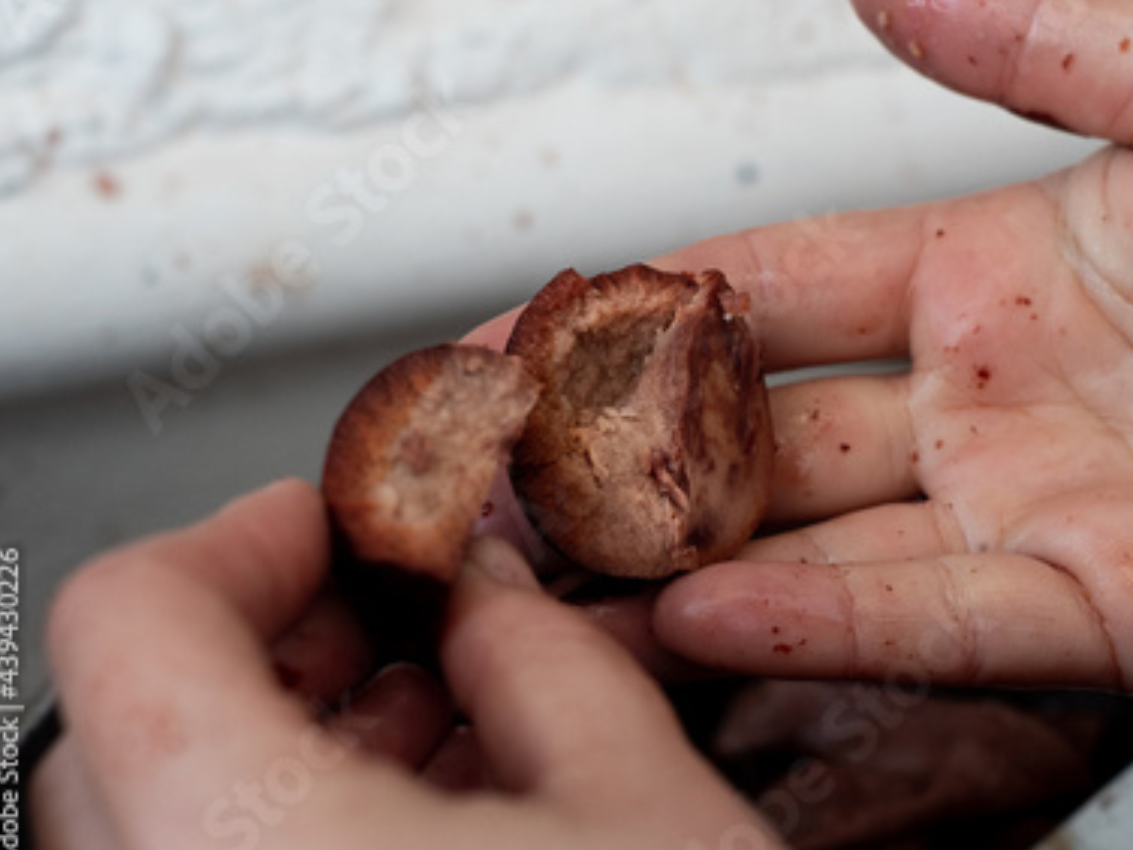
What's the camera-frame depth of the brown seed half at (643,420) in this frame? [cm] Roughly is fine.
around 25 cm
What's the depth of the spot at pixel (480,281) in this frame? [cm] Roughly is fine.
around 33 cm
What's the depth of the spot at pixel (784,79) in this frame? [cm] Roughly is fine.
around 35 cm
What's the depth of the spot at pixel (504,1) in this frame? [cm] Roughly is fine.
around 33 cm
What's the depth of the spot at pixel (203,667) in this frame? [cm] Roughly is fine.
around 18 cm
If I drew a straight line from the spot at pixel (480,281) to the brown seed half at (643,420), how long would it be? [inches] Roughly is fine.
around 4 in
